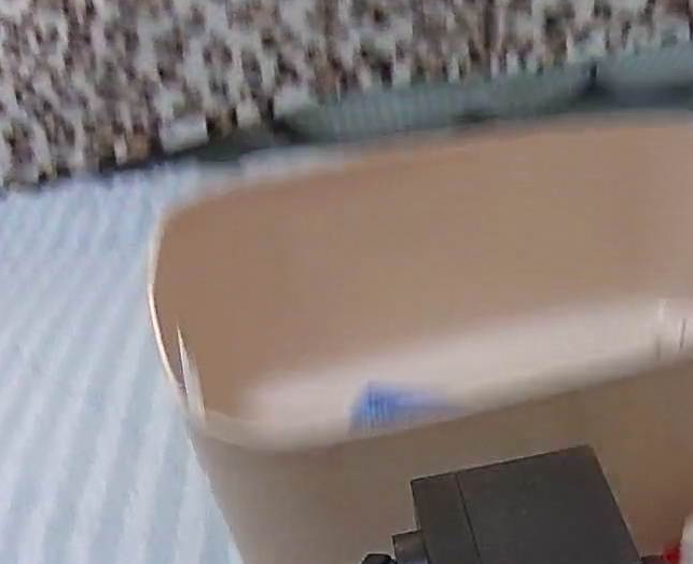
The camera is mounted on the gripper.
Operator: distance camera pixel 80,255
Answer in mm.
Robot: 581
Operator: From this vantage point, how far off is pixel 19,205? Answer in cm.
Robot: 67.0
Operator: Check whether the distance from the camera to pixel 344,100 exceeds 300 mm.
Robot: yes
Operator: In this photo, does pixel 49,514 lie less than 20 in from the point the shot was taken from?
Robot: yes
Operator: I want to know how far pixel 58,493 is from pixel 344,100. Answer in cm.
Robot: 45.0
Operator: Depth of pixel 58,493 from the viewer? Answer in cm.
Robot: 35.0
